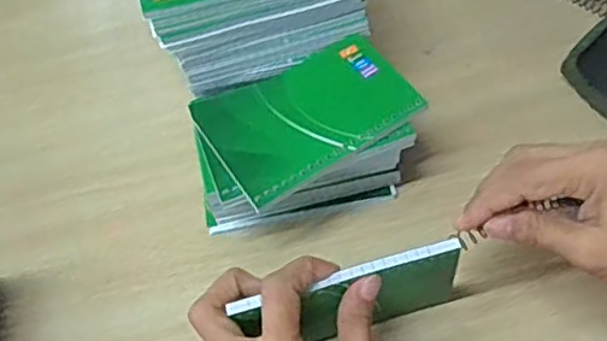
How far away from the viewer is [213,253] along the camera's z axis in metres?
0.471

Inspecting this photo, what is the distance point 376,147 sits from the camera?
1.433 feet

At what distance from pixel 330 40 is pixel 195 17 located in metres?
0.097

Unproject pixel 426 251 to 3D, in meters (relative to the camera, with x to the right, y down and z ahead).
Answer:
(0.067, 0.043, 0.369)

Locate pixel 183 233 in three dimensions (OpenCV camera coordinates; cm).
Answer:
(-8.4, 4.4, 48.7)

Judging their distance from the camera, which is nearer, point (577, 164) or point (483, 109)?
point (577, 164)

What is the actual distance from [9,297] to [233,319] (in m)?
0.187

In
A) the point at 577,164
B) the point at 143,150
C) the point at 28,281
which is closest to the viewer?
the point at 577,164

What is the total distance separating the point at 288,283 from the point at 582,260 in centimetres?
14.9

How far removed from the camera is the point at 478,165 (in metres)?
0.484

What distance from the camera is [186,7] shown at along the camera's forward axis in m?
0.433

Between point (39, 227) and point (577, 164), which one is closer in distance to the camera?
point (577, 164)

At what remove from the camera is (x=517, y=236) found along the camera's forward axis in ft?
1.212

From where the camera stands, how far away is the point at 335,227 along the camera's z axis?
47.6 centimetres

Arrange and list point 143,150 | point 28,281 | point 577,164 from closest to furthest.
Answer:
point 577,164 < point 28,281 < point 143,150

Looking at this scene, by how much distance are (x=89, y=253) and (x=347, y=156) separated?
0.197 metres

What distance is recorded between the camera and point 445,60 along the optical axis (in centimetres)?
54.9

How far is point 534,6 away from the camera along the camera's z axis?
1.894ft

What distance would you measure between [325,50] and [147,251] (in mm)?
187

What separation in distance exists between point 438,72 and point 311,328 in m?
0.238

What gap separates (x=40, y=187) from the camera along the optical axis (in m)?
0.529

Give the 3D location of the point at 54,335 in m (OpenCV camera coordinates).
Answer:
(-0.158, 0.105, 0.445)
